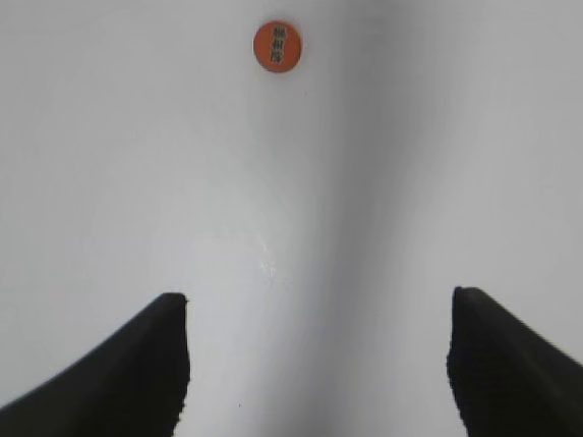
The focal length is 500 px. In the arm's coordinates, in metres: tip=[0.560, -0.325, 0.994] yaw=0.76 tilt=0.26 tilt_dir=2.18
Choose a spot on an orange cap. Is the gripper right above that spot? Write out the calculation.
Orange cap: pixel (277, 43)
Going straight down, the gripper lands at: (305, 211)
Gap right in the image ~ -0.015 m
Gap up in the image ~ 0.099 m
Image right, in the arm's axes = (cos(yaw), sin(yaw)) = (cos(0.76), sin(0.76)) = (0.725, 0.689)
Image up, in the arm's axes = (-sin(yaw), cos(yaw)) = (-0.689, 0.725)
Move = gap right * image right + gap up * image up = -0.015 * (0.725, 0.689) + 0.099 * (-0.689, 0.725) = (-0.079, 0.061) m
New position = tip + move = (0.560, -0.325) + (-0.079, 0.061) = (0.481, -0.264) m
Length of the move = sqrt((-0.079)**2 + 0.061**2) = 0.100 m
Lined up (within 0.02 m)? 0.100 >= 0.02, so no
